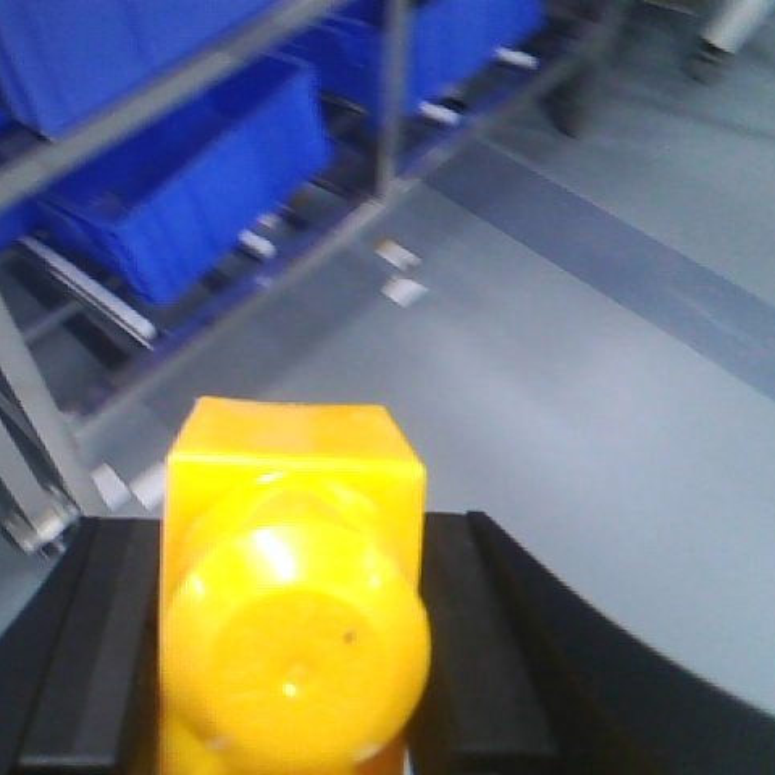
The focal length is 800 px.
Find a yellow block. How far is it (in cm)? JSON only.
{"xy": [296, 622], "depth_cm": 8.0}
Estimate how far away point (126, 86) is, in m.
0.799
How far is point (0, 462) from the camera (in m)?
1.000
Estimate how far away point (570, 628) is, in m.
0.083
